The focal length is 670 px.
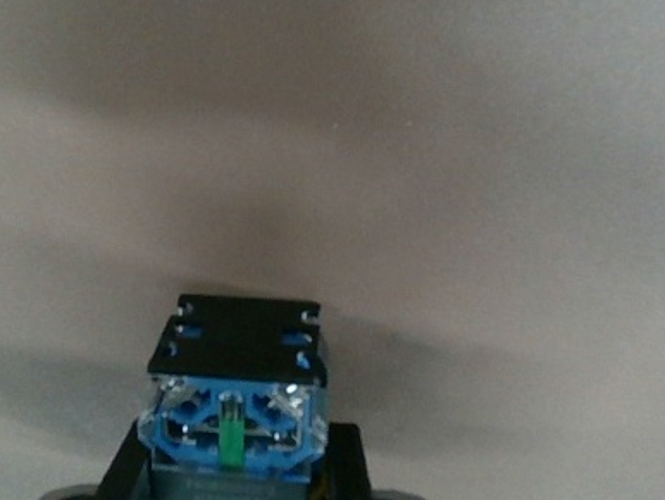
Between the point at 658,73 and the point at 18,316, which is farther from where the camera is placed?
the point at 18,316

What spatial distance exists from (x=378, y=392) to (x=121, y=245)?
0.069m

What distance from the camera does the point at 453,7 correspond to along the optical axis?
0.396ft

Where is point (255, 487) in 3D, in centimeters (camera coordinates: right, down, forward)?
(-1.5, 4.7, 13.4)

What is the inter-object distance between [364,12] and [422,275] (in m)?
0.057

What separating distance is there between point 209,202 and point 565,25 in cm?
7.7

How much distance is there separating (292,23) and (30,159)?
61 millimetres

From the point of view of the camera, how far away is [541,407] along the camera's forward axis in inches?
6.45

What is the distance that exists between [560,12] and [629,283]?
61 millimetres

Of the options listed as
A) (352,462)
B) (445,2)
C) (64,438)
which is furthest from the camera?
(64,438)

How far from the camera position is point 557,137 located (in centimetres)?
13.3

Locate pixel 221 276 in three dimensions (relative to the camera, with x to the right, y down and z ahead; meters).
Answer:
(-0.025, 0.006, 0.146)

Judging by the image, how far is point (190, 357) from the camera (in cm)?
12.9

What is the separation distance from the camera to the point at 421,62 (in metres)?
0.125

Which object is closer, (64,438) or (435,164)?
(435,164)

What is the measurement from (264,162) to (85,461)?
9.6 cm

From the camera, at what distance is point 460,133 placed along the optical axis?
0.132m

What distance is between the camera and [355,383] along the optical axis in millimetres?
160

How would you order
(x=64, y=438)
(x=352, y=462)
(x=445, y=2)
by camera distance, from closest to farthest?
1. (x=445, y=2)
2. (x=352, y=462)
3. (x=64, y=438)

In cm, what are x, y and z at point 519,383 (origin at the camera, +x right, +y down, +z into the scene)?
(4.4, 3.1, 16.0)

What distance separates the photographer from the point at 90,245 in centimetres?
14.2

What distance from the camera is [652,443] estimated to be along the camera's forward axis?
169 millimetres

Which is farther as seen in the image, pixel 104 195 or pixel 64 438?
pixel 64 438
